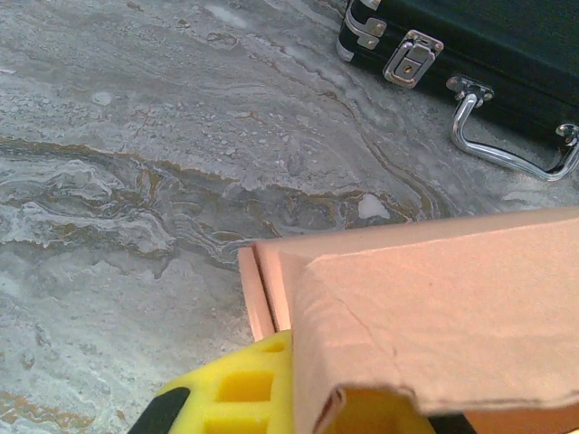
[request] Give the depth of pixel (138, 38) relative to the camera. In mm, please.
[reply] 236 mm from the camera.
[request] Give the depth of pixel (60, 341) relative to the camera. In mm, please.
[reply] 161 mm from the camera.
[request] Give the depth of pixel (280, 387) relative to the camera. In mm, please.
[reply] 64 mm from the camera.
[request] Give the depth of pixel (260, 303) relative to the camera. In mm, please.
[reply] 176 mm from the camera.
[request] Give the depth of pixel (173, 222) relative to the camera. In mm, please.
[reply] 194 mm from the camera.
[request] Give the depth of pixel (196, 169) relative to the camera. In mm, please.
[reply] 210 mm from the camera.
